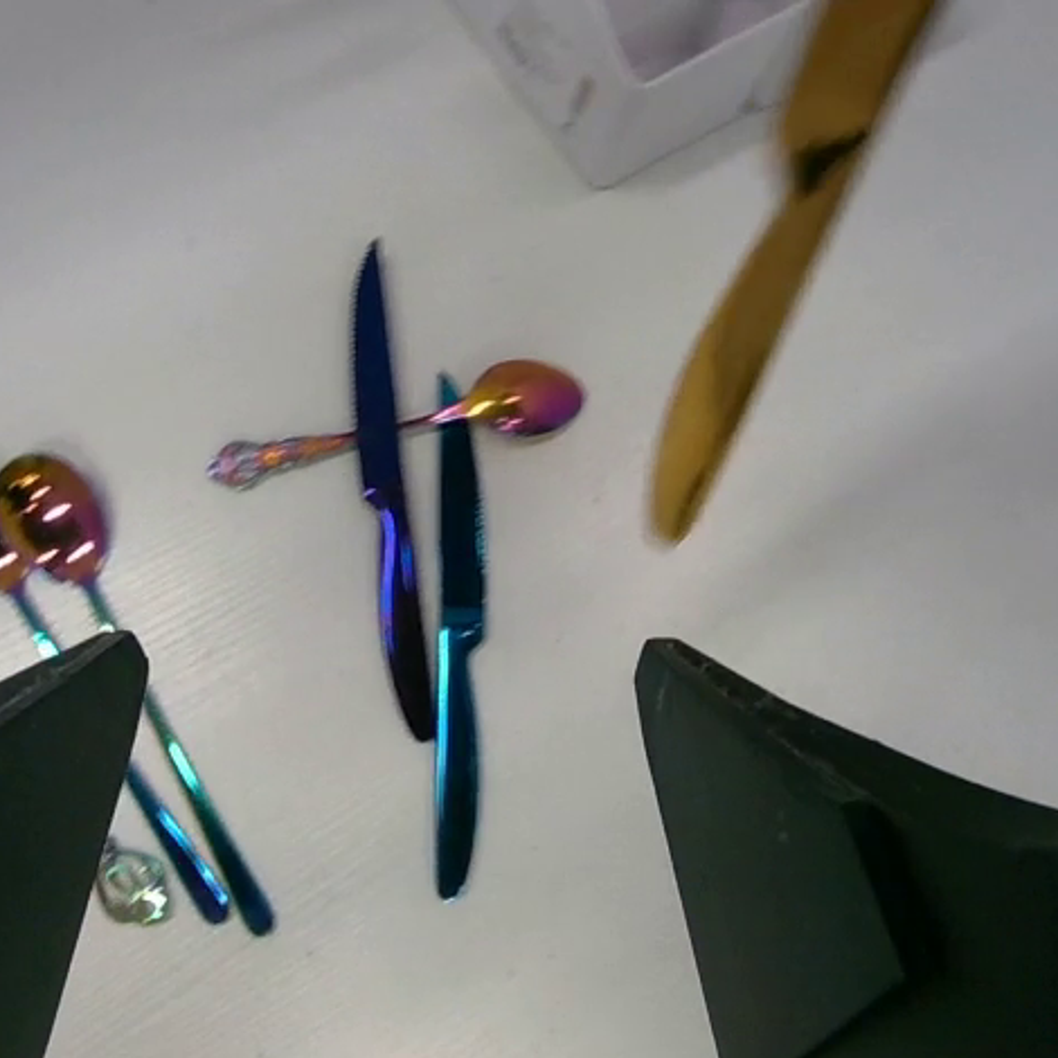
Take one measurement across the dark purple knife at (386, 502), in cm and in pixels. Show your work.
Actual size ~ 19.8 cm
Endpoints: (359, 275), (415, 736)
Size in the image = sqrt((415 - 359)**2 + (736 - 275)**2) = 464 px
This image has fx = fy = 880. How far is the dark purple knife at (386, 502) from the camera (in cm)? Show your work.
Distance from the camera = focal length * actual size / size in the image = 880 * 19.8 / 464 = 37.6 cm
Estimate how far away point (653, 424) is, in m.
0.39
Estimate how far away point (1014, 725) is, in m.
0.37
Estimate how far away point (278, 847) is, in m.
0.34
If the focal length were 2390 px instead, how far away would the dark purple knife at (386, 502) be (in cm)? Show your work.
Distance from the camera = focal length * actual size / size in the image = 2390 * 19.8 / 464 = 102.0 cm
